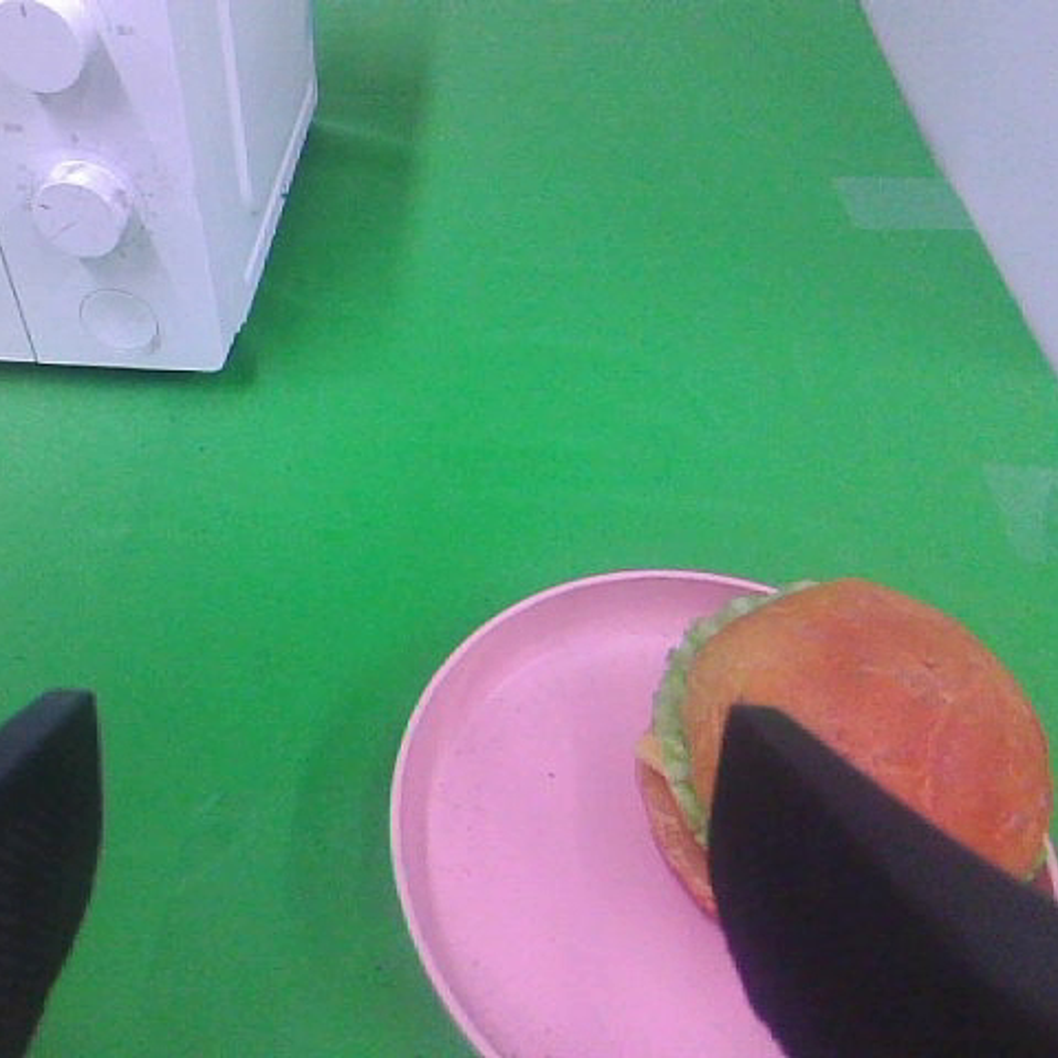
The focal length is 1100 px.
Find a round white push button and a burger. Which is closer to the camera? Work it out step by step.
Round white push button: pixel (117, 318), depth ≈ 50.7 cm
Burger: pixel (858, 660), depth ≈ 28.6 cm
Comparison: 28.6 < 50.7
Closer: burger
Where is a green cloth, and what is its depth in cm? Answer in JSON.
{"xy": [578, 329], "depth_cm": 55.6}
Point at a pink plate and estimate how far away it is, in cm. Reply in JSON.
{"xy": [563, 946], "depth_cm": 34.0}
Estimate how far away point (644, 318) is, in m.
0.559
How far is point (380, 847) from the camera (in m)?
0.368
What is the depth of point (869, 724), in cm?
27.2
